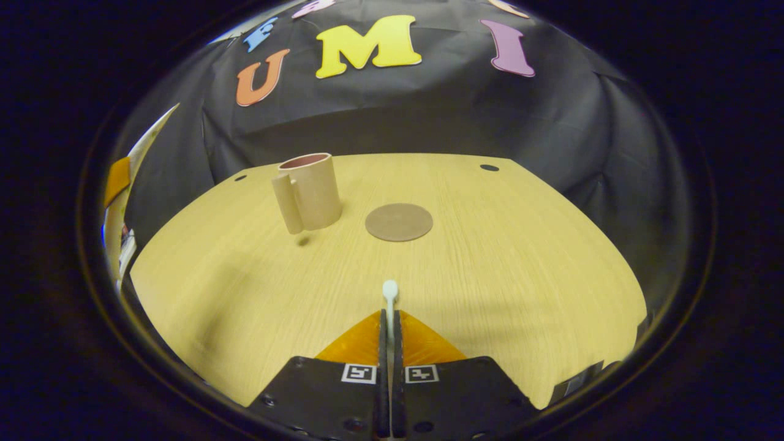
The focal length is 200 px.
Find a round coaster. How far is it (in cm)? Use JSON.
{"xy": [399, 222], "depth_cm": 26.5}
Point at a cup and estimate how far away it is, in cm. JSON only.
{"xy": [303, 184], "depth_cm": 21.6}
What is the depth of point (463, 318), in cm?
14.0
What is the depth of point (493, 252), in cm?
20.7
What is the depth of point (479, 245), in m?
0.22
